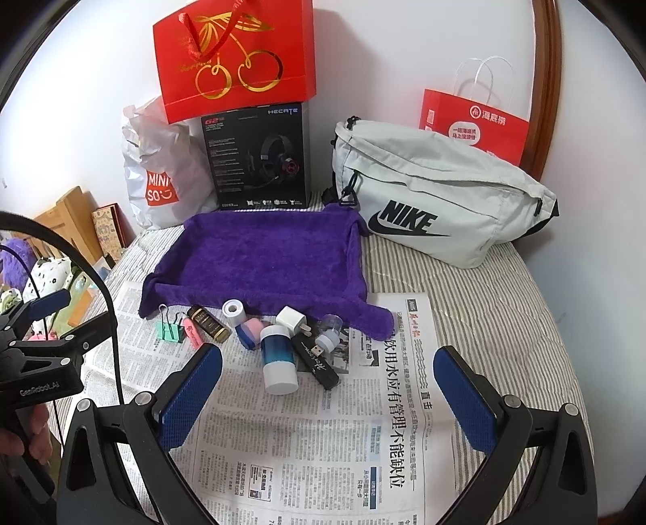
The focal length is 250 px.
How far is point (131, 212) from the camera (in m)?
0.638
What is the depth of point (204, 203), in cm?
50.5
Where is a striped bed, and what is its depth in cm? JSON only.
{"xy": [505, 323], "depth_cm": 30.5}
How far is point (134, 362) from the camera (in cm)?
26.0
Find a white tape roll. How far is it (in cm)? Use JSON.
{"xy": [234, 311], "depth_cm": 31.0}
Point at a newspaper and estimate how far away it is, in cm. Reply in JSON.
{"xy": [323, 452], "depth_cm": 20.2}
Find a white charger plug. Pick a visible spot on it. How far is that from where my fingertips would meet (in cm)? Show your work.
Where the fingertips would meet: at (330, 343), depth ≈ 12.9 cm
White charger plug: at (292, 319), depth ≈ 29.6 cm
Ahead = object depth - fingertip depth = 29.6 - 12.9 = 16.7 cm
Right of the fingertips ≈ -4.5 cm
Down from the fingertips ≈ 1.8 cm
Straight-line distance = √(ahead² + right² + down²) = √(16.7² + (-4.5)² + 1.8²) = 17.4 cm
